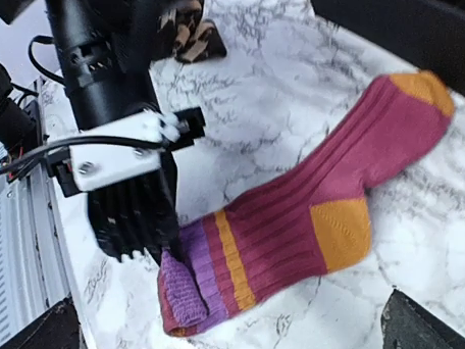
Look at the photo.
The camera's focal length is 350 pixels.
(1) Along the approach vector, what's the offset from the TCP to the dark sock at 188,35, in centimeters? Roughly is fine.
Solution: 41
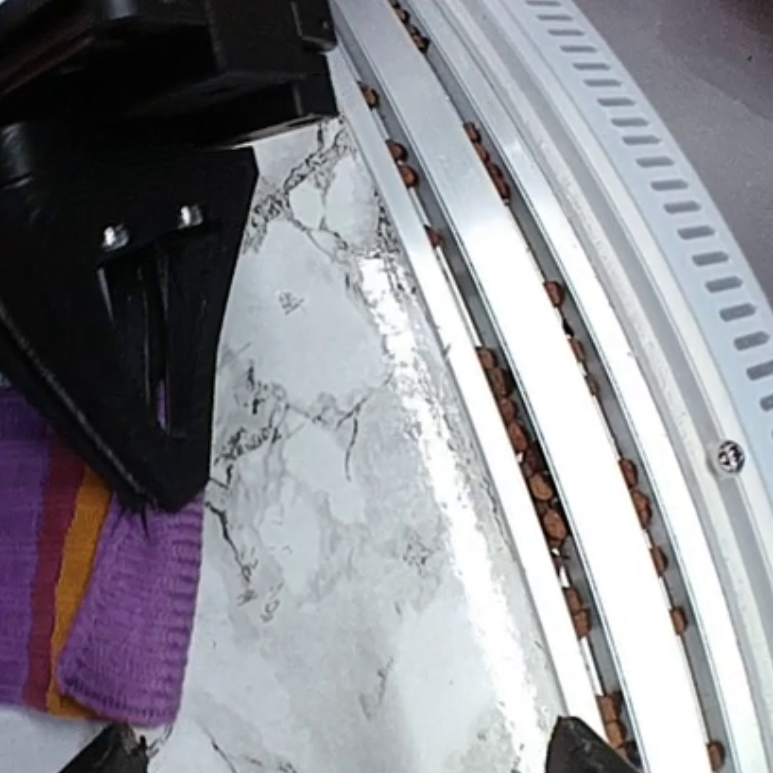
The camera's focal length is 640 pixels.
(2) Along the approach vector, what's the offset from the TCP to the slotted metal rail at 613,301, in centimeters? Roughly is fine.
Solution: 12
